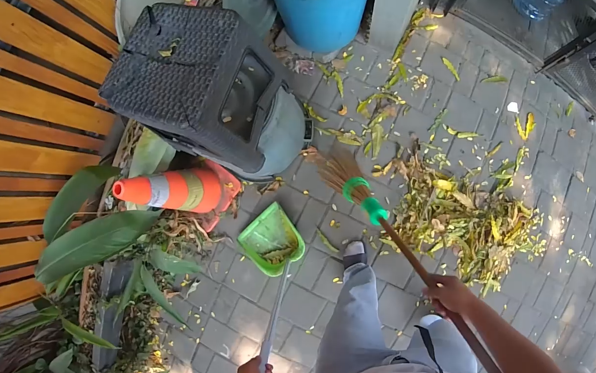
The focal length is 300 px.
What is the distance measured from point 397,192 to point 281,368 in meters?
1.109

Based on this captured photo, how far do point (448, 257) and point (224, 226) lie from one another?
1.136 m

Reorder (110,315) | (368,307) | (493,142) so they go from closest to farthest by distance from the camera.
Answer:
(368,307), (110,315), (493,142)

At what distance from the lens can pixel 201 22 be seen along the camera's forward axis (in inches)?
22.55

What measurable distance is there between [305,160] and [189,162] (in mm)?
571

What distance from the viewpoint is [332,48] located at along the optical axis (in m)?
1.372

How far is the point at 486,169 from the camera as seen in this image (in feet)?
4.390

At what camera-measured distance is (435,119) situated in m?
1.375

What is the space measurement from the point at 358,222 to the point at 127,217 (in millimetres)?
1045

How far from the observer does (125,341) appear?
58.18 inches

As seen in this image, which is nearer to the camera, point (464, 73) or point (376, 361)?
point (376, 361)

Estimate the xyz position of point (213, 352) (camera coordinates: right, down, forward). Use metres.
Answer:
(-0.496, 0.938, 1.490)

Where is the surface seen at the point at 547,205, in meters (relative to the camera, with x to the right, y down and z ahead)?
(1.392, 0.103, 1.264)

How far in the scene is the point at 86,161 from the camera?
38.12 inches

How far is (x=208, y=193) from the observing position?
1.485 meters

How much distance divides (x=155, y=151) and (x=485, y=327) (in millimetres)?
1162

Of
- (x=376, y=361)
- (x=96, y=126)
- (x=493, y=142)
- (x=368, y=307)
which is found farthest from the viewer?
(x=493, y=142)

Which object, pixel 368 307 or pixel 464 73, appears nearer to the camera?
pixel 368 307

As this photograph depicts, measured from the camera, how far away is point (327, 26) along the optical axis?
115.2cm

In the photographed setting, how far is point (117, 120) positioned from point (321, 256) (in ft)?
3.634

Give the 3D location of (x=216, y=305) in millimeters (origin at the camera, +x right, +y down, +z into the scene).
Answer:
(-446, 633, 1497)

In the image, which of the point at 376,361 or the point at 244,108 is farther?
the point at 244,108

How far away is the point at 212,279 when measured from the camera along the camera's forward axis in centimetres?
150.8
